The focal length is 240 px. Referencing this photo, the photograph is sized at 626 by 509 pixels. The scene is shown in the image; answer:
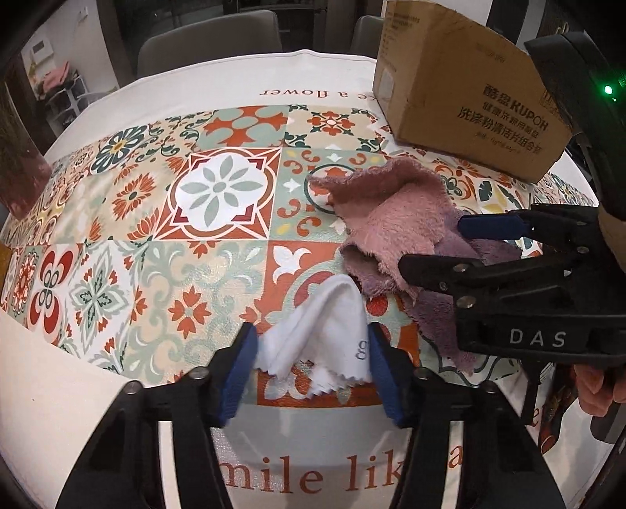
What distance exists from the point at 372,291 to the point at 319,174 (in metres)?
0.103

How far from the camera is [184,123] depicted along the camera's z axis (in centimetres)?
22.1

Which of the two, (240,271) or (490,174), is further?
(490,174)

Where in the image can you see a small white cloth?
(325, 329)

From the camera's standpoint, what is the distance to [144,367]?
113 millimetres

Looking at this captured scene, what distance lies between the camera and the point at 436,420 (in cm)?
5.0

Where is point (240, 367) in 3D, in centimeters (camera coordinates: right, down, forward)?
(-2.7, 4.0, 8.6)

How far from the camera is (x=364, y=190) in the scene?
0.455 feet

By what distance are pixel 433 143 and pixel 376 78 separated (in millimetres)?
131

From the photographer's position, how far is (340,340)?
0.098m

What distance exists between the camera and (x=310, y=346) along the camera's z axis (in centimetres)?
10.2

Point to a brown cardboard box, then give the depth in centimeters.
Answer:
[466, 90], 13.3 centimeters

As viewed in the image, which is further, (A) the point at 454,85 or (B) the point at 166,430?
(A) the point at 454,85

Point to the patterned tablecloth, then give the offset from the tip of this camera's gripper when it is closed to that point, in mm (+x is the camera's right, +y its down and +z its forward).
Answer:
[219,188], offset (-71, -96, 42)

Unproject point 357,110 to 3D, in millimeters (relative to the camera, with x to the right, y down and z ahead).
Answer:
(55, -182, 235)

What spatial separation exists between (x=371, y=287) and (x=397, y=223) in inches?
1.55

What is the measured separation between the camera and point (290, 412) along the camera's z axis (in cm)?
11.0

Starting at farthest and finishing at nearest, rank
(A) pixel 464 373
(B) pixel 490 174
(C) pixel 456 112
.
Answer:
(B) pixel 490 174 > (C) pixel 456 112 > (A) pixel 464 373

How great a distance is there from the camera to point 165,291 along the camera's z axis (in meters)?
0.135

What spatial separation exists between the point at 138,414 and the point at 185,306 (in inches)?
3.50
